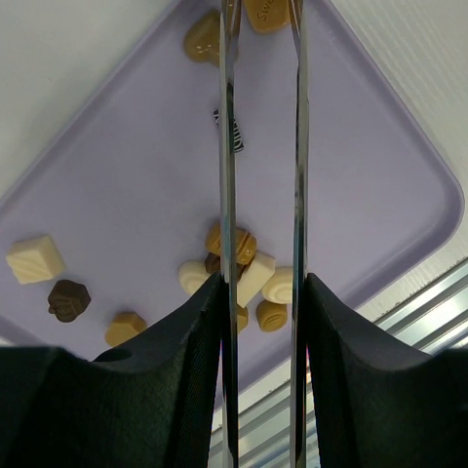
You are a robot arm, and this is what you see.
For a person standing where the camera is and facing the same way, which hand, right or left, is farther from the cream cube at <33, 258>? right
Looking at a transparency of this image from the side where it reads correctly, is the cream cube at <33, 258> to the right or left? left
